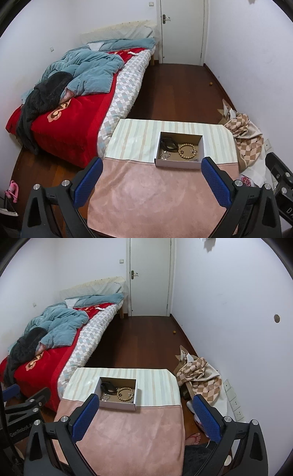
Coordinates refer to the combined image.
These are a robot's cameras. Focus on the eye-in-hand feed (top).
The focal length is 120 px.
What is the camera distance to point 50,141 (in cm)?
58.8

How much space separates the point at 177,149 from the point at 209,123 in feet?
2.746

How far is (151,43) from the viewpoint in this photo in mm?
1612

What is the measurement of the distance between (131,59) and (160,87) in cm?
59.3

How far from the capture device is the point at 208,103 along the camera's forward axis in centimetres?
133.5

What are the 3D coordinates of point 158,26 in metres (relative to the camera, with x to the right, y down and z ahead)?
(0.205, -1.668, 1.681)

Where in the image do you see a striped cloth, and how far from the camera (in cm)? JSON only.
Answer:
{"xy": [135, 138], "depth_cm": 53.0}

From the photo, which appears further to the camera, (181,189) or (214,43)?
(214,43)

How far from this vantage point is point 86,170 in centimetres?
8.4

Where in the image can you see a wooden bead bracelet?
(187, 151)

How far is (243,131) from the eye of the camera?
2.248 ft

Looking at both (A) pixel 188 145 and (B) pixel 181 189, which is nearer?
(B) pixel 181 189

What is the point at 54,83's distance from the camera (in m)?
0.723

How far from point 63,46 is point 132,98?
2.124 meters

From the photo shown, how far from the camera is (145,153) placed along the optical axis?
0.477 m

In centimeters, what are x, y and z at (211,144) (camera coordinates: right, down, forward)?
(28.8, 11.1, 47.3)

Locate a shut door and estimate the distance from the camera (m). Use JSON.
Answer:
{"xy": [182, 26], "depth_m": 1.628}

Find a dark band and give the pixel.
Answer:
[169,143]

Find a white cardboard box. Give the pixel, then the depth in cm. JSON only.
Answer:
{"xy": [177, 164], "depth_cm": 38.9}

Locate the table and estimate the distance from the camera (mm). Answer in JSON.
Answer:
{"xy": [156, 201], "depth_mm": 340}

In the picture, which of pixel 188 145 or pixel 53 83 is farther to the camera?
pixel 53 83

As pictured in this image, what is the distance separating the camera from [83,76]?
760 millimetres

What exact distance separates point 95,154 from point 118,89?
0.456 meters
